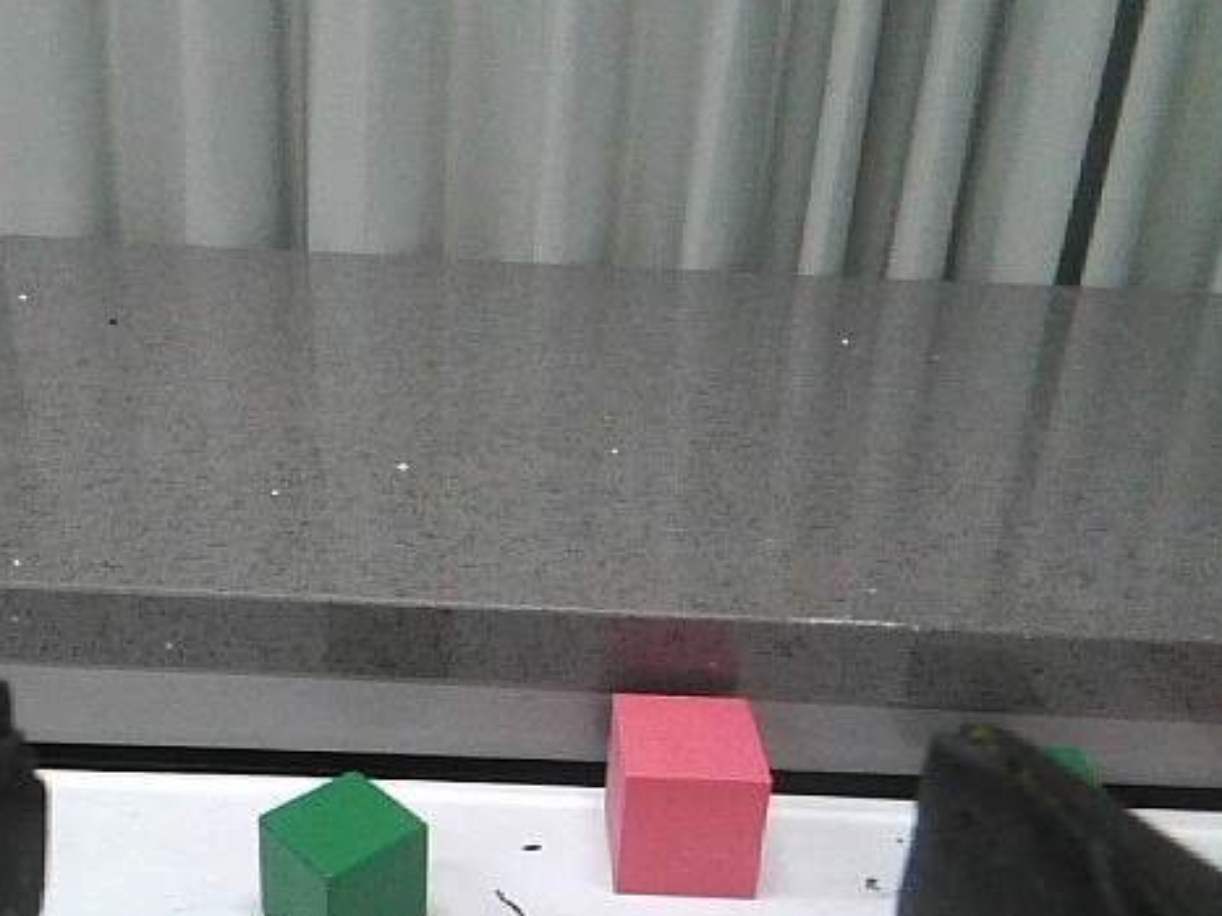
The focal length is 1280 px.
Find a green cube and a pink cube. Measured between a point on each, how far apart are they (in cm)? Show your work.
Green cube: pixel (346, 851), depth ≈ 47.8 cm
Pink cube: pixel (689, 781), depth ≈ 51.0 cm
Difference in the image plane ≈ 13.4 cm
Depth difference = 51.0 - 47.8 = 3.2 cm
Distance = sqrt(difference in the image plane^2 + depth difference^2) = sqrt(13.4^2 + 3.2^2) = 13.8 cm
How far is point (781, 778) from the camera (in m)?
0.60
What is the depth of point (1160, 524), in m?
0.67
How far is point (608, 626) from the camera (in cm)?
56.3
